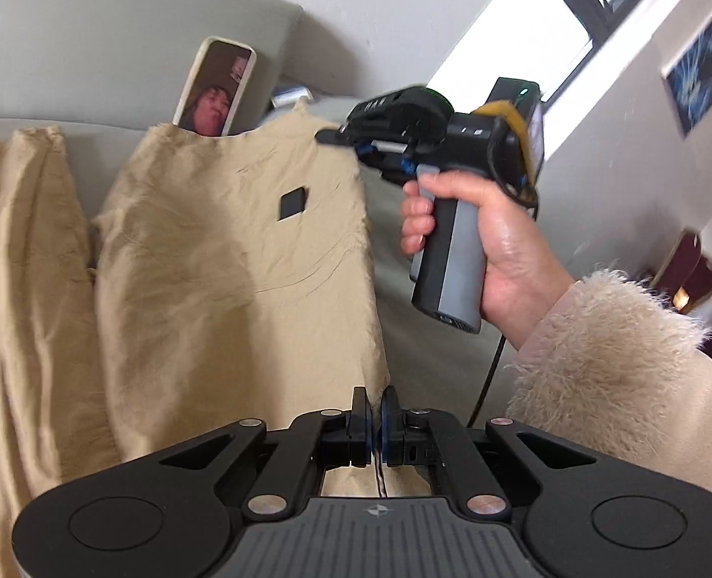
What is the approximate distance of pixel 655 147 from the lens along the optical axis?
1.047m

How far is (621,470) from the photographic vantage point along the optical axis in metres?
0.057

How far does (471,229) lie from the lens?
0.223m

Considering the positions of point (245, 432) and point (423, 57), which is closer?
point (245, 432)

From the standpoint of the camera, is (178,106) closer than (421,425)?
No

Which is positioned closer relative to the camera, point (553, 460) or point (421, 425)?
point (553, 460)

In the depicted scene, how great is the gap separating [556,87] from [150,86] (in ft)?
3.390

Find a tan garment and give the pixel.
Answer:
(213, 264)

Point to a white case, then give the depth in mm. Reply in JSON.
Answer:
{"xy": [216, 88], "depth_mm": 443}

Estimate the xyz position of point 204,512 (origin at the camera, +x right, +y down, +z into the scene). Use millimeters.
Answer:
(-27, 39, 54)

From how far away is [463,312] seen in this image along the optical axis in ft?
0.712

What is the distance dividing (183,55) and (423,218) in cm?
43.9

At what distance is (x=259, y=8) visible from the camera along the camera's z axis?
0.426m

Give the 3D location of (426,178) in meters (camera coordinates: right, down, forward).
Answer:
(0.044, -0.071, 0.232)

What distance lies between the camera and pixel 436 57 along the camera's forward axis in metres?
0.658

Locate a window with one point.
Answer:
[515,43]

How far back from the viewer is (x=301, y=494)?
64 mm

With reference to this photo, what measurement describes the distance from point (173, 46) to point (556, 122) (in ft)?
3.478

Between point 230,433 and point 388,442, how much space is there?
0.043m

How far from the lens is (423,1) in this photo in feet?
1.817
